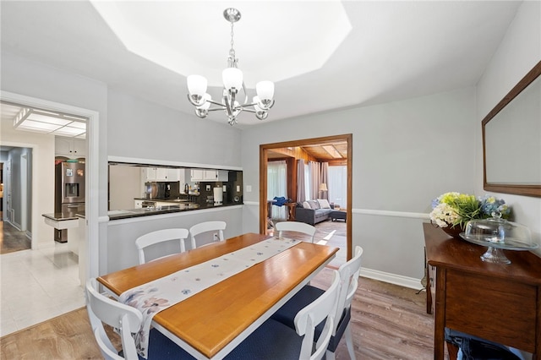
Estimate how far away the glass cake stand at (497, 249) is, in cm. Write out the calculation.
Opposite edges: (459, 236), (536, 243)
True span ~ 38.9 cm
Apparent span = sqrt((536 - 459)**2 + (243 - 236)**2) = 77 px
Focal length ~ 220 px
Depth = focal length * true span / apparent span = 220 * 38.9 / 77 = 111.1 cm
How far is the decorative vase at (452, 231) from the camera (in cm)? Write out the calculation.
Opposite edges: (441, 227), (460, 236)
True span ~ 14.3 cm
Apparent span = sqrt((460 - 441)**2 + (236 - 227)**2) = 21 px
Depth = focal length * true span / apparent span = 220 * 14.3 / 21 = 149.8 cm
